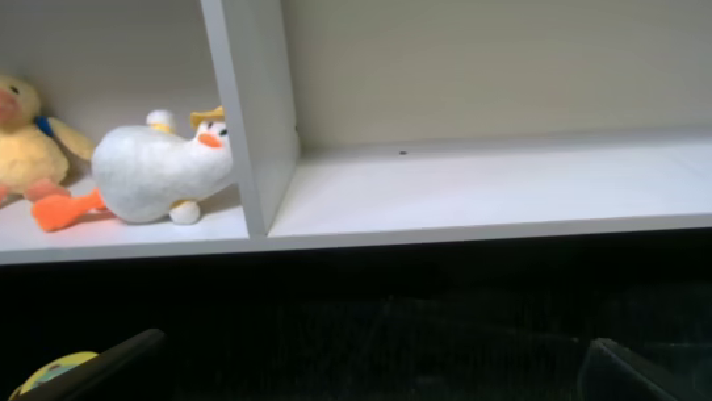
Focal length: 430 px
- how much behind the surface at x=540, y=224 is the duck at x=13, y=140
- 3.6 in.
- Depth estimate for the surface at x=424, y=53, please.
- 16.6 in.
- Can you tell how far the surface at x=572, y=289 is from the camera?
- 14.2 in.
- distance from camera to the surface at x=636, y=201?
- 12.5 in.
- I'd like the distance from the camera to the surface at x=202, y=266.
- 17.9 in.
